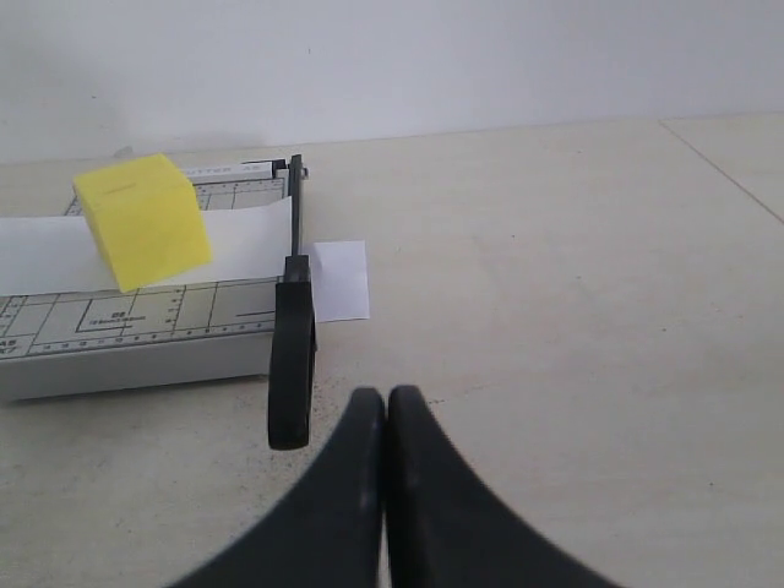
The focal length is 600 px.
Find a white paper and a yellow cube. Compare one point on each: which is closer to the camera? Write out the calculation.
White paper: pixel (338, 263), depth: about 47.7 cm
Yellow cube: pixel (140, 205), depth: about 37.6 cm
Comparison: 37.6 < 47.7
Closer to the camera: yellow cube
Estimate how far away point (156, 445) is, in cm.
34.0
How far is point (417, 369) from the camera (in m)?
0.379
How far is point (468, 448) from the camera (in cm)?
32.9
